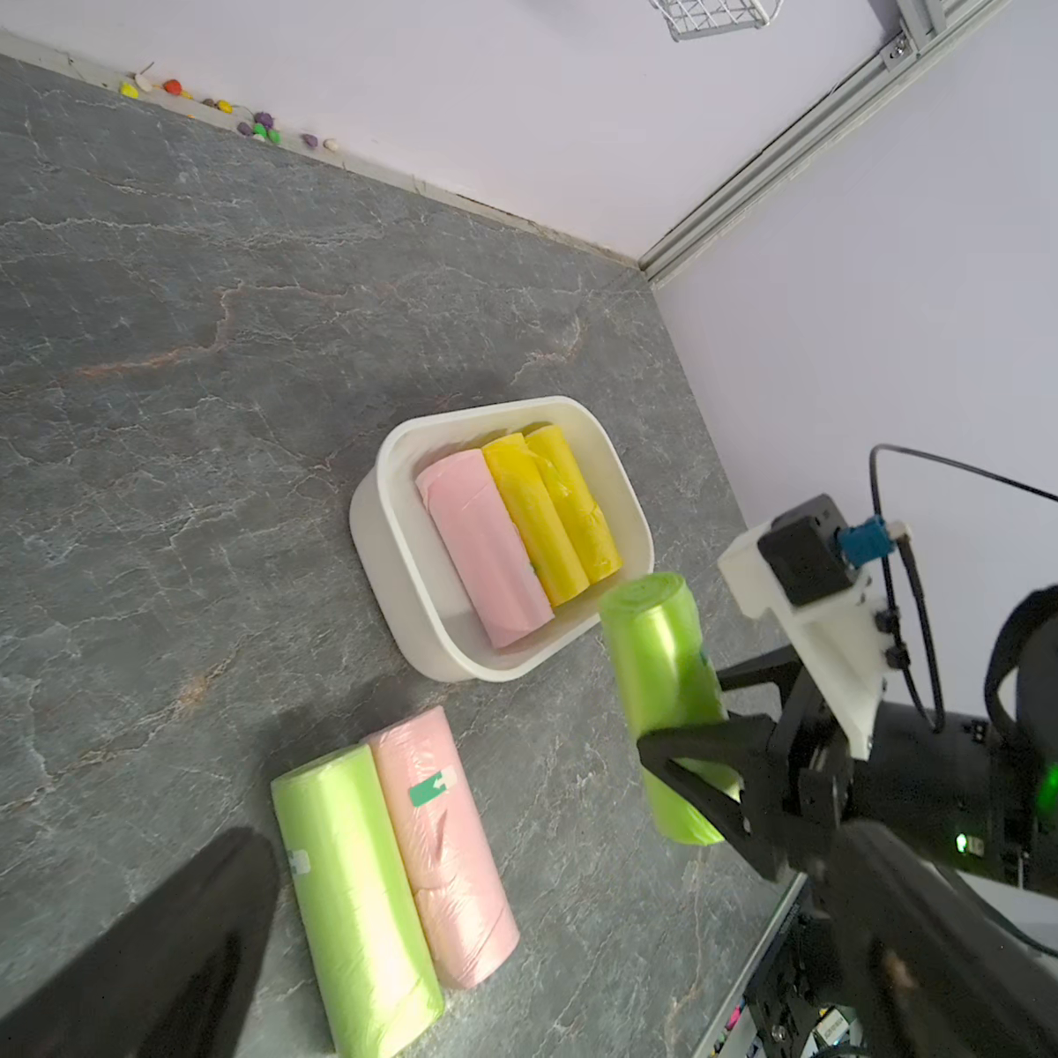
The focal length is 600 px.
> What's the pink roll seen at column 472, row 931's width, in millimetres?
46
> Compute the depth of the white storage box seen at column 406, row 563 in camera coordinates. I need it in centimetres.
35.2
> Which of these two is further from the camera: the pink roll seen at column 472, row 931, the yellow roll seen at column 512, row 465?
yellow roll
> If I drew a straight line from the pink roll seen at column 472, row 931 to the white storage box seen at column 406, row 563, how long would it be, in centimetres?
18.8
